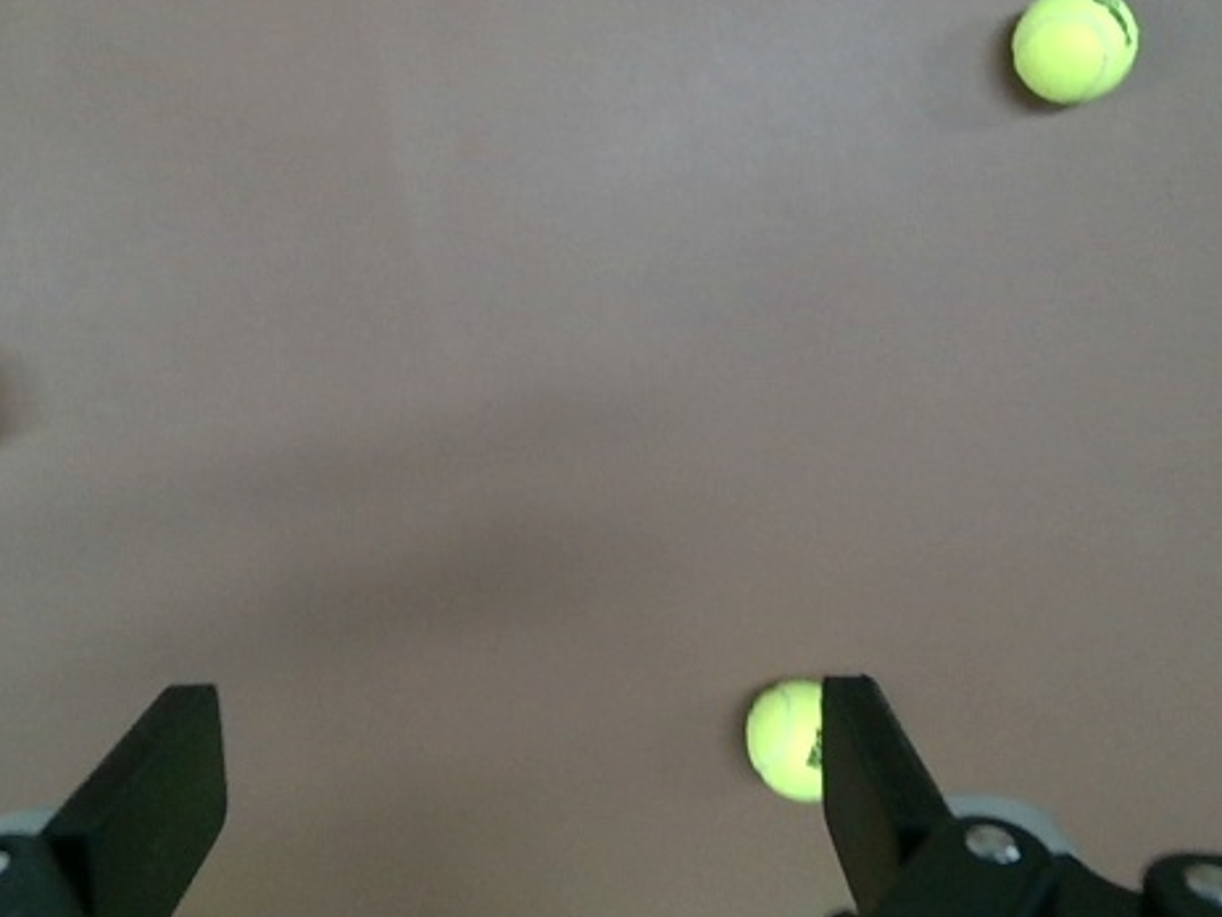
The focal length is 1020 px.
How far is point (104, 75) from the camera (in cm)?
63.9
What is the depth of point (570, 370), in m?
0.655
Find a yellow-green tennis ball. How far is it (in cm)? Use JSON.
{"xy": [1078, 35], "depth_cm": 57.4}
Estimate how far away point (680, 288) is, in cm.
64.9
